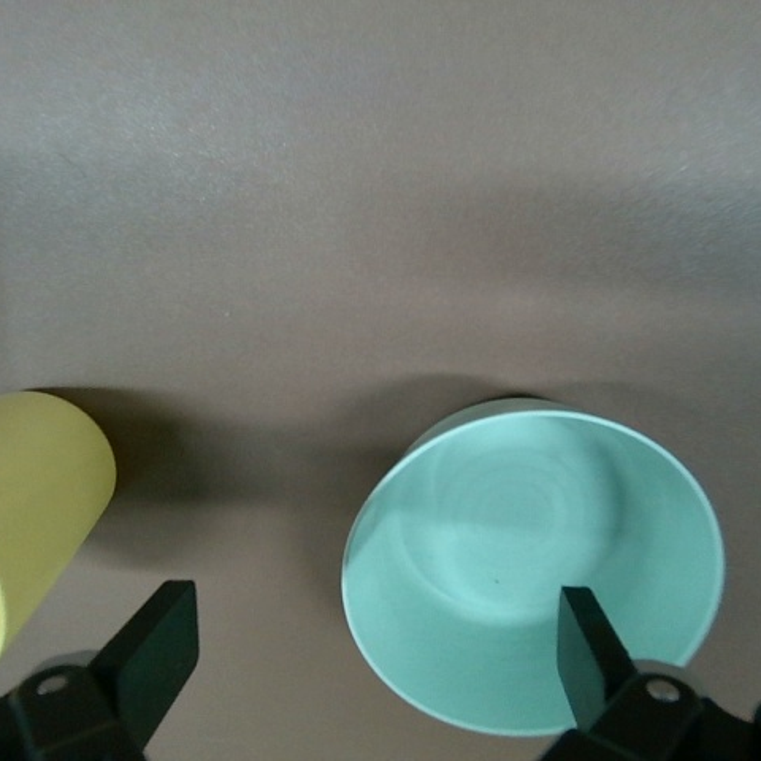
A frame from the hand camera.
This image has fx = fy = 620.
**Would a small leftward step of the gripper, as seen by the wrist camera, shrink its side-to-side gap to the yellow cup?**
yes

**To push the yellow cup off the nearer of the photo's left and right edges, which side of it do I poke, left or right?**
right

